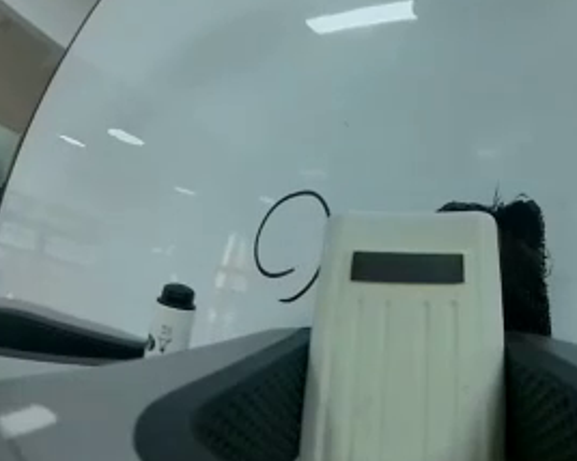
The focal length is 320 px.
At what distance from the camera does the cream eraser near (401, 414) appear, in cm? I'd estimate 7.5 cm.
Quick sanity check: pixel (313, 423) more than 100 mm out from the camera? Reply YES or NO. NO
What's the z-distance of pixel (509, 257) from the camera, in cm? Estimated at 8.9 cm.
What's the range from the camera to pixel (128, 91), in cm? Estimated at 37.6 cm.
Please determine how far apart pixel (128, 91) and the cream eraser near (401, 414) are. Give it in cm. Looks like 42.7 cm.
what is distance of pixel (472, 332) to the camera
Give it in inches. The depth is 3.0 in.
